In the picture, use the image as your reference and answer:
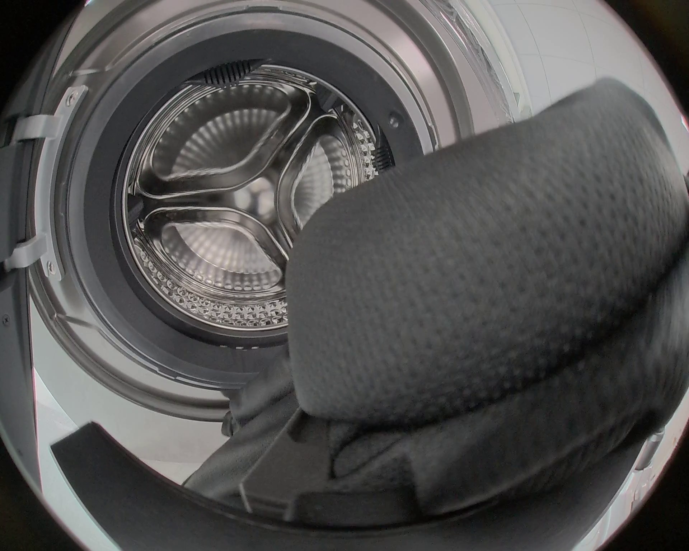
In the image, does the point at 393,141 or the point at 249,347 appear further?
the point at 249,347

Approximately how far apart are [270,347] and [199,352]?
86 millimetres

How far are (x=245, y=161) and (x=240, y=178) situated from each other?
0.035 metres

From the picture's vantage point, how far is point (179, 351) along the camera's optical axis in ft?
0.413

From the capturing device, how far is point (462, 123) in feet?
0.482

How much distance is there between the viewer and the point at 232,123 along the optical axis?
0.866ft

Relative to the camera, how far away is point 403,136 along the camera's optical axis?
144mm

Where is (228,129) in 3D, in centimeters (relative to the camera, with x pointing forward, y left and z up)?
(26.4, 22.2, 27.8)

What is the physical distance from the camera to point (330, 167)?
0.403 m

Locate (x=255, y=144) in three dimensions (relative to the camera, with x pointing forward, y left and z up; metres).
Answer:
(0.294, 0.171, 0.251)

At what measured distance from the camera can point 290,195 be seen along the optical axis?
369 mm

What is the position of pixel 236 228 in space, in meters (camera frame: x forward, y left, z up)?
(0.355, 0.227, 0.097)

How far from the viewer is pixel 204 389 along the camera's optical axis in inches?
5.72

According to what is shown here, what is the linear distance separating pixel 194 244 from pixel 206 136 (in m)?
0.219

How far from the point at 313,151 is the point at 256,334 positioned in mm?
376

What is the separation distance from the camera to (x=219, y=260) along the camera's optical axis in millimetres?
367

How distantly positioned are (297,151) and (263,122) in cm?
9.3

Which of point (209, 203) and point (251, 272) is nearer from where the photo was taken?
point (209, 203)

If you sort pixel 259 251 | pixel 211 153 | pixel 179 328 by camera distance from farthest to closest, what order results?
pixel 259 251
pixel 211 153
pixel 179 328

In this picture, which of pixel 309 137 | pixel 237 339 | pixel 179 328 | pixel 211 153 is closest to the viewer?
pixel 179 328

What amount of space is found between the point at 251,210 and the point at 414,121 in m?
0.336

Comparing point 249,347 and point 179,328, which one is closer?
point 179,328

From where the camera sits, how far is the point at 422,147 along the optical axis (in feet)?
0.459
